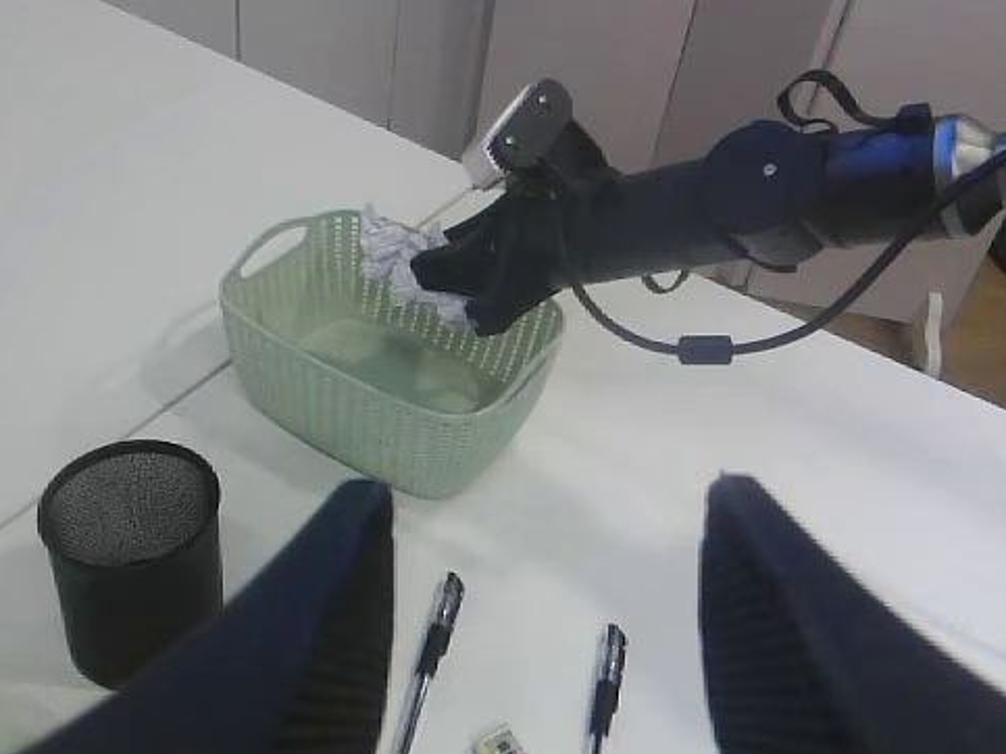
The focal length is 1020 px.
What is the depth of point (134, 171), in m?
0.90
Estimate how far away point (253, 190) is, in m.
0.91
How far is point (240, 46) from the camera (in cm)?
148.5
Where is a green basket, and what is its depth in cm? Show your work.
Pixel: (407, 415)
Edges: (224, 281), (523, 418)
Size in pixels = sqrt((523 - 224)^2 + (418 - 281)^2) = 329 px
True size ≈ 21.4 cm
Depth = focal length * true size / size in pixels = 1020 * 21.4 / 329 = 66.3 cm
